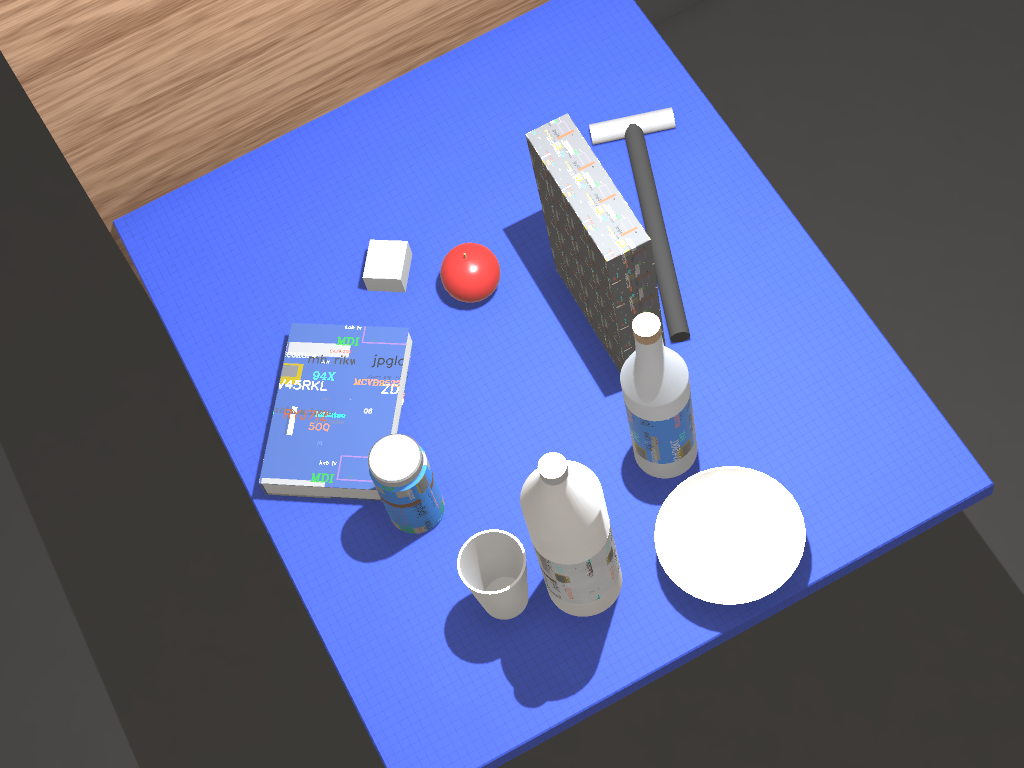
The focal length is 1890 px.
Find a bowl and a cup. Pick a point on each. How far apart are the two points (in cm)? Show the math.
Bowl: pixel (729, 535), depth ≈ 219.4 cm
Cup: pixel (495, 571), depth ≈ 219.6 cm
Difference in the image plane ≈ 27.5 cm
Depth difference = 219.6 - 219.4 = 0.2 cm
Straight-line distance = sqrt(difference in the image plane^2 + depth difference^2) = sqrt(27.5^2 + 0.2^2) = 27.5 cm
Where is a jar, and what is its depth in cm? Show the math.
Location: (406, 483)
Edges: (380, 495), (432, 471)
Apparent size = sqrt((432 - 380)^2 + (495 - 471)^2) = 57 px
Physical size ≈ 6.5 cm
Depth = focal length * physical size / apparent size = 1890 * 6.5 / 57 = 215.5 cm
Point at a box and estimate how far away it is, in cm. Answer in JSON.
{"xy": [593, 236], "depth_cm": 206.8}
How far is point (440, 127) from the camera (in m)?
2.533
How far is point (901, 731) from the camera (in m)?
2.713
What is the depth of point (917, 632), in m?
2.778
